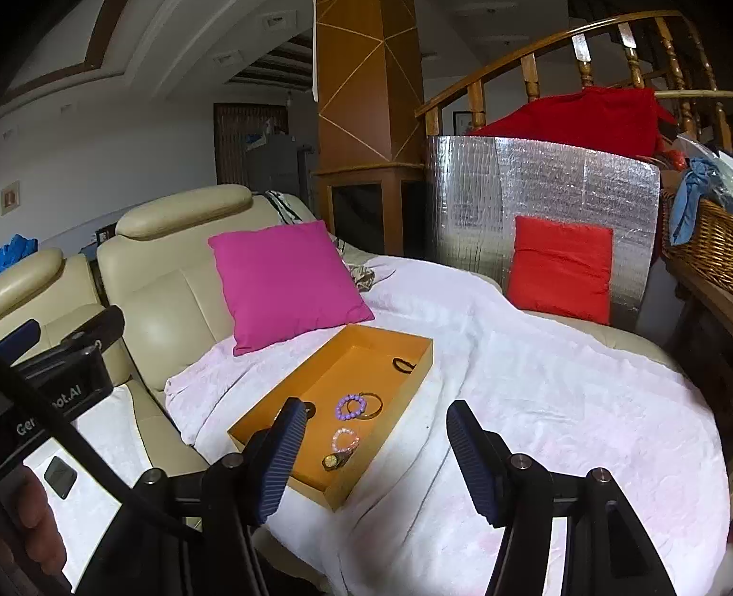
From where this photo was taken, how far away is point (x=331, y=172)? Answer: 1.22 m
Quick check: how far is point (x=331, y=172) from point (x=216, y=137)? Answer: 3.83 m
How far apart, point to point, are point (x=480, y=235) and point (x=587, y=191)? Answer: 0.51 m
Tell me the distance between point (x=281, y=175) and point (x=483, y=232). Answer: 3.95 m
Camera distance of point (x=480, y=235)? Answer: 1.18 m
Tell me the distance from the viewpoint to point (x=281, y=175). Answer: 4.24 m
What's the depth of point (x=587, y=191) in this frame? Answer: 0.83 m
